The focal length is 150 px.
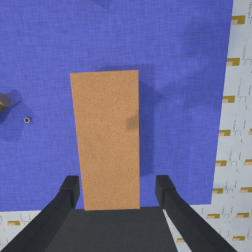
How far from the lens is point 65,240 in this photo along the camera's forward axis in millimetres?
609

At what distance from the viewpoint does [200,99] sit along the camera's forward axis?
273mm

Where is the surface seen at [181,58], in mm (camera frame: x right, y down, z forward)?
(91, -109, 256)

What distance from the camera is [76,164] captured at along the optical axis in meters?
0.29

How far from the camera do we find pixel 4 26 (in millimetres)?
230

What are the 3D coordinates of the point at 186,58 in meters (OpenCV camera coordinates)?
(0.098, -0.110, 0.256)

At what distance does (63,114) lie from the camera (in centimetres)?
26.7

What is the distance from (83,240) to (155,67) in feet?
2.29

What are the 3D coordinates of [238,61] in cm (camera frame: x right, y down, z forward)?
(67.2, -38.9, 96.0)

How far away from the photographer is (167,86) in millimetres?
265

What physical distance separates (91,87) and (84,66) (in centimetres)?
9.1

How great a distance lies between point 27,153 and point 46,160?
37 mm

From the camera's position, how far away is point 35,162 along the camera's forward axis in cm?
28.5

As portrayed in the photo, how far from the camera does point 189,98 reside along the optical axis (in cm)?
27.1

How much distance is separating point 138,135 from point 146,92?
0.10m

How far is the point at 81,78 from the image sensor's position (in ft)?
0.58

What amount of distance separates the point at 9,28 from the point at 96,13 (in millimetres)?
140
